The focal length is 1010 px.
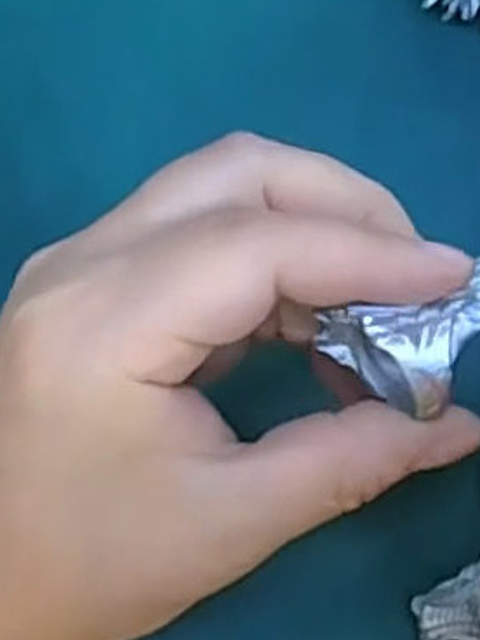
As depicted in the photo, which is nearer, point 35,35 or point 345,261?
point 345,261

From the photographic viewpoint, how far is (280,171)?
0.634 feet

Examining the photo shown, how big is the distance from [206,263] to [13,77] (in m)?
0.143

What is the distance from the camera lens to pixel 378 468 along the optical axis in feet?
0.646

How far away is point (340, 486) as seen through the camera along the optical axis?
19.7 centimetres

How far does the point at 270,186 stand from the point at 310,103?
10.6 centimetres

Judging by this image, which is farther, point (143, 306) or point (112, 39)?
point (112, 39)

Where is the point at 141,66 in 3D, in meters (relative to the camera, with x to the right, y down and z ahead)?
(-0.029, -0.074, 0.292)

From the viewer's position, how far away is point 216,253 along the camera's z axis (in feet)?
0.586

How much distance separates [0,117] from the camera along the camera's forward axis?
0.294 m

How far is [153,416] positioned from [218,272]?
28 mm

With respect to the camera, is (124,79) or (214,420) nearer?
(214,420)

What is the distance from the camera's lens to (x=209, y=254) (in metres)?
0.179

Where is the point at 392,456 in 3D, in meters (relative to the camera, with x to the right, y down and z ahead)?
(0.029, 0.026, 0.197)

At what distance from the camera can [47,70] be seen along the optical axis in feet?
0.962

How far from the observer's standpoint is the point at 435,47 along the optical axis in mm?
286

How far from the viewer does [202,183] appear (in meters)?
0.191

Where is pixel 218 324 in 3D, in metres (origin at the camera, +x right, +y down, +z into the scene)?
(-0.004, 0.001, 0.180)

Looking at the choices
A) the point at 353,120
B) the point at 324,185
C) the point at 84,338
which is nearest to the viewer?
the point at 84,338

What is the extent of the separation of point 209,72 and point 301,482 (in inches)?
5.63

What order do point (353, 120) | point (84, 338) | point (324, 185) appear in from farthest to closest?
1. point (353, 120)
2. point (324, 185)
3. point (84, 338)

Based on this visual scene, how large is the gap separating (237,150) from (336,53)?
10.9 cm
